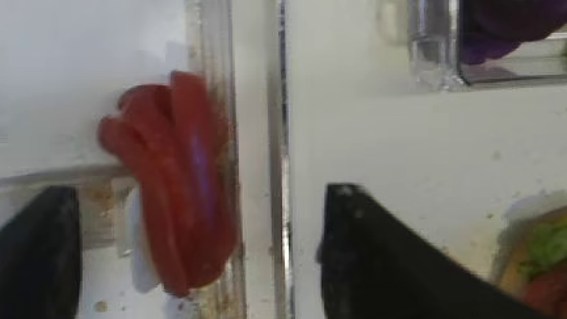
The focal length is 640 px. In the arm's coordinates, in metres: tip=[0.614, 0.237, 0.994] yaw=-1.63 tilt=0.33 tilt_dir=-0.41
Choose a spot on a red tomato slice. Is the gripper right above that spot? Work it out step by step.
Red tomato slice: at (120, 139)
Where the gripper would land: (162, 139)
Error right in the image ~ -0.015 m
Error up in the image ~ -0.001 m
Image right, in the arm's axes = (cos(yaw), sin(yaw)) = (cos(-1.63), sin(-1.63)) = (-0.059, -0.998)
Image up, in the arm's axes = (-sin(yaw), cos(yaw)) = (0.998, -0.059)
Move = error right * image right + error up * image up = -0.015 * (-0.059, -0.998) + (-0.001) * (0.998, -0.059) = (0.000, 0.015) m
New position = tip + move = (0.614, 0.237) + (0.000, 0.015) = (0.614, 0.252) m
Length of the move = sqrt(0.000**2 + 0.015**2) = 0.015 m
Lined up (within 0.02 m)? 0.015 < 0.02, so yes
